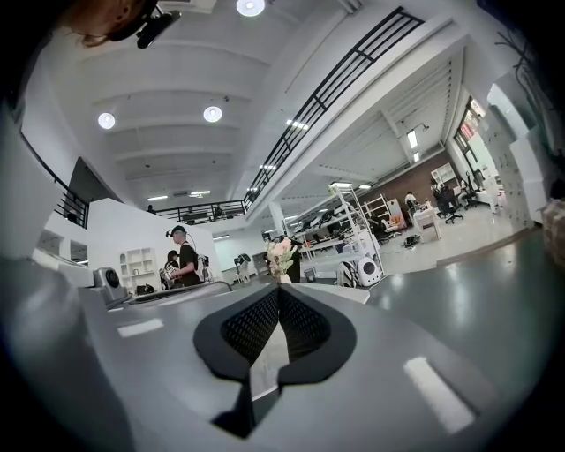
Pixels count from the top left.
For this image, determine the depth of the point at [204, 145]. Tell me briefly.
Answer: The depth at the point at [204, 145] is 4.93 m.
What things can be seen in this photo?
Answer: A black gripper, a grey tabletop, a bouquet of flowers, people, shelves, office chairs, railings and ceiling lights are in view.
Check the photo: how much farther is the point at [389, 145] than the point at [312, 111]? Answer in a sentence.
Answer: Along the optical axis, the point at [389, 145] is offset behind the point at [312, 111] by 0.42 m.
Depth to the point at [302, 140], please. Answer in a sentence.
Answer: Measured from the camera, the point at [302, 140] is 2.40 m away.
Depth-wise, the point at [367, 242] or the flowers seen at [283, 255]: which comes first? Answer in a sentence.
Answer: Checking the point at [367, 242] against the flowers seen at [283, 255], the one with less depth is the flowers seen at [283, 255].
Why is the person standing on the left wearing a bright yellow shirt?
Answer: The shirt is black, not yellow
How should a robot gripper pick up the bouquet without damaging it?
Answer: Gently, by the stems or wrapping
